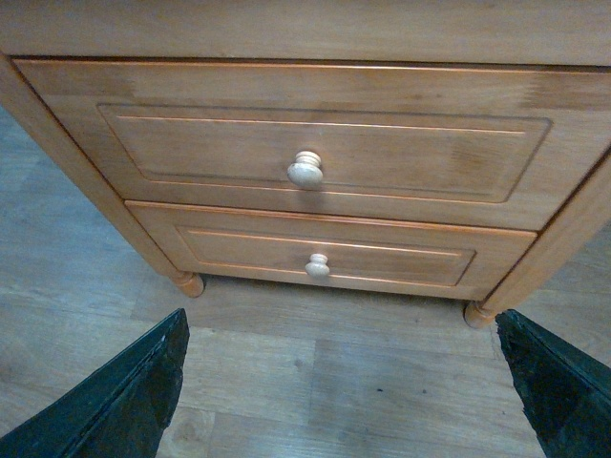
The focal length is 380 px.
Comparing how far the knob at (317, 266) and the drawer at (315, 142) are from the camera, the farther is the knob.
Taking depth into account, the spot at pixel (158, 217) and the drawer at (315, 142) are 19.2 centimetres apart.
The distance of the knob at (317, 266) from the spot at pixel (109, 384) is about 31.2 centimetres.
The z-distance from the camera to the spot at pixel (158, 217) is 36.8 centimetres.
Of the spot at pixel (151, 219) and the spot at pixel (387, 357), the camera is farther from the spot at pixel (387, 357).
